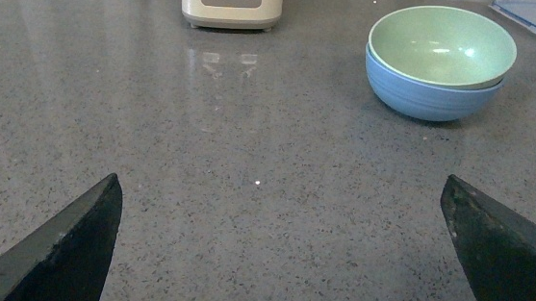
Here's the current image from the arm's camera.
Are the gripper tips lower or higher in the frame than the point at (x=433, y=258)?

higher

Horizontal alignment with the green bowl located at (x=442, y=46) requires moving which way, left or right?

right

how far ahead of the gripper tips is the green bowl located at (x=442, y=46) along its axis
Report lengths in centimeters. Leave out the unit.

33

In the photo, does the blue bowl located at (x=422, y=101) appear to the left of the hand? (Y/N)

N

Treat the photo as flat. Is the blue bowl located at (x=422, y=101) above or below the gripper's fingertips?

above

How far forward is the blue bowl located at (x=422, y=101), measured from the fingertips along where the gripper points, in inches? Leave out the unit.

9

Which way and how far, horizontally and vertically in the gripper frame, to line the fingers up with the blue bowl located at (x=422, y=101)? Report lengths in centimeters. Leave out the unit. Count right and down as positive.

16, 10

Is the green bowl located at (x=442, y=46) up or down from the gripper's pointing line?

down

